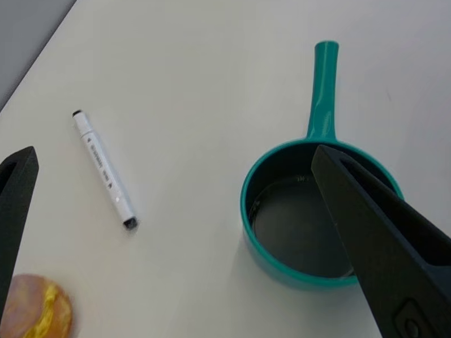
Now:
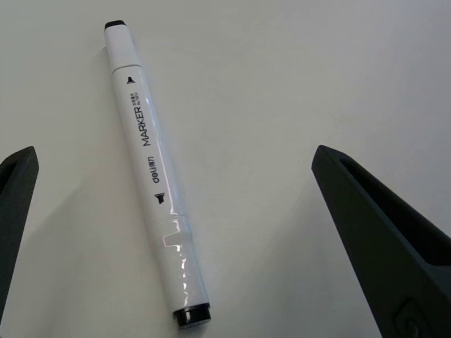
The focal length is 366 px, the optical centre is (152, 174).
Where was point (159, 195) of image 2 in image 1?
[109, 184]
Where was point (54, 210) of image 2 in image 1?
[74, 202]
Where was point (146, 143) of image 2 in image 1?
[101, 166]
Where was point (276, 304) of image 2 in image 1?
[161, 212]
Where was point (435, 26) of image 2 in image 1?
[225, 66]
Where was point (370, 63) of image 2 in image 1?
[195, 96]
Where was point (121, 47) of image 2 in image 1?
[82, 124]
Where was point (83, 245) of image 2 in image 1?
[88, 212]
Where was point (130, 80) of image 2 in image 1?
[89, 139]
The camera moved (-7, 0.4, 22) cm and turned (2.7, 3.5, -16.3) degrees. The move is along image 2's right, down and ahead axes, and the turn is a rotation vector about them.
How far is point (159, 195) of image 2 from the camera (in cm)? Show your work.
In image 1: (109, 184)
Lens distortion: small
With the camera's turn undone = (109, 184) rotated by (-2.7, -3.5, 16.3) degrees = (83, 185)
Disparity in x = 83 − 159 = -76 px
Pixels from centre = 83 − 152 = -69 px
Depth = (focal length × move right − pixels from centre × move ahead) / disparity = (366 × (-7) − (-69) × 22) / (-76) = (-2562 − (-1518)) / (-76) = -1044 / (-76) = 13.7 cm
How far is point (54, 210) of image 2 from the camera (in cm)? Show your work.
In image 1: (74, 202)
Lens distortion: small
With the camera's turn undone = (74, 202) rotated by (-2.7, -3.5, 16.3) degrees = (43, 193)
Disparity in y = 193 − 210 = -17 px
Pixels from centre = 193 − 174 = 19 px
Depth = (focal length × move down − pixels from centre × move ahead) / disparity = (366 × 0.4 − 19 × 22) / (-17) = (146.4 − 418) / (-17) = -271.6 / (-17) = 16.0 cm
